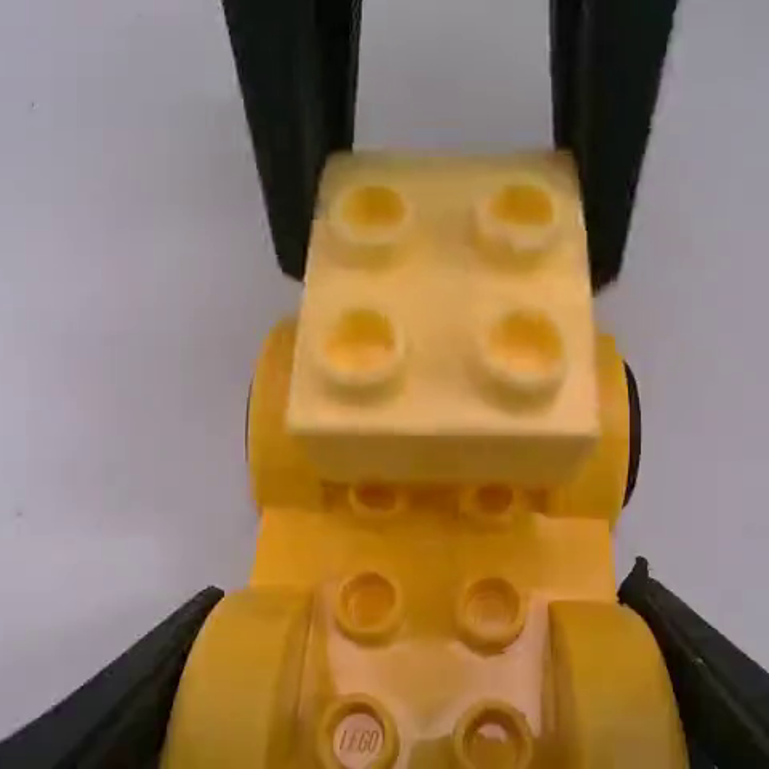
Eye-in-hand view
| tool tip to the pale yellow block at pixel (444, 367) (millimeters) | 48 |
